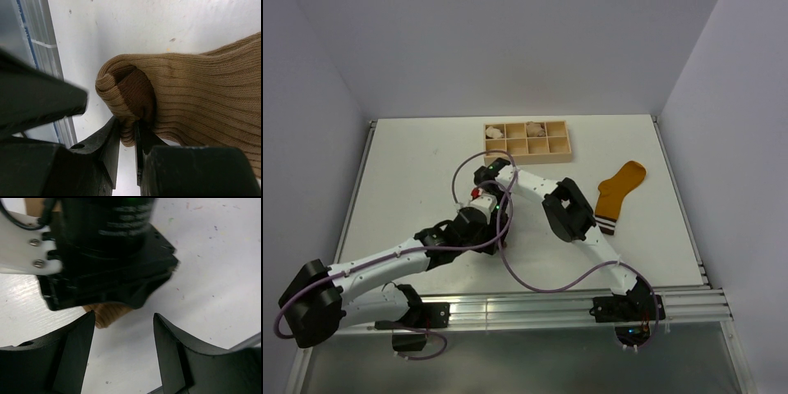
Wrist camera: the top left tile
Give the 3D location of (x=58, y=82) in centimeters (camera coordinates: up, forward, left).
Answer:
(0.7, 7.6, 3.6)

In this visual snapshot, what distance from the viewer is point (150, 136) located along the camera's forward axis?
0.091 m

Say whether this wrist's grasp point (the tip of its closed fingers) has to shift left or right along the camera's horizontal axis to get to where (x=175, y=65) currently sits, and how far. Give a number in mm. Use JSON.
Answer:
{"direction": "right", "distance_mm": 31}

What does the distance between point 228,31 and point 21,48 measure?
12.89 inches

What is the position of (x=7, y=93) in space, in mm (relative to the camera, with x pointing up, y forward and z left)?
(1, 60, 48)

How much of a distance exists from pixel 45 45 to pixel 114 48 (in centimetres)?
14.2

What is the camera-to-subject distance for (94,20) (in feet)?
0.471

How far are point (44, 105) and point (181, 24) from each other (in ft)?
0.280

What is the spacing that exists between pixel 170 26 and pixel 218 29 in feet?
0.091

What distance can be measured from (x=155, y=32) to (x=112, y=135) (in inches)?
2.88

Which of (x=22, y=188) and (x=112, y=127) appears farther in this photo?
(x=112, y=127)

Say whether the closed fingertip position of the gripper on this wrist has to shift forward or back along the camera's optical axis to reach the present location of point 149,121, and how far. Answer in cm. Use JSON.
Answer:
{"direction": "back", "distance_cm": 2.3}

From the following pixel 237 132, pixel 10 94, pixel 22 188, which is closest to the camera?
pixel 22 188

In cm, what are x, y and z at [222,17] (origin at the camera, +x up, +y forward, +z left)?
(4.0, 8.0, -4.5)

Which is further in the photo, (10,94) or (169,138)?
(169,138)

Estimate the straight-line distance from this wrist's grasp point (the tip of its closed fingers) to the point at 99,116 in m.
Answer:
0.068

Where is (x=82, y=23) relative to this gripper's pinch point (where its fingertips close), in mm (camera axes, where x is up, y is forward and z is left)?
(91, 8, 46)

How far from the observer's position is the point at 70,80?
0.725 ft

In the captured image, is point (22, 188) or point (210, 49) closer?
point (22, 188)

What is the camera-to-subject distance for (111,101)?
110mm

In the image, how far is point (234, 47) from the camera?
8.0cm

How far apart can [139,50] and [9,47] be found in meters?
0.349

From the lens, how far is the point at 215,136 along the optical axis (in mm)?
97

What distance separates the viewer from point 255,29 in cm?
7.4

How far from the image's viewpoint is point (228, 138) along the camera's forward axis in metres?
0.091

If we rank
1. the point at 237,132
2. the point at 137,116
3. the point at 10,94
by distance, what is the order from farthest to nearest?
the point at 137,116, the point at 237,132, the point at 10,94

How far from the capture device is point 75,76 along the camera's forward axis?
20.7 centimetres
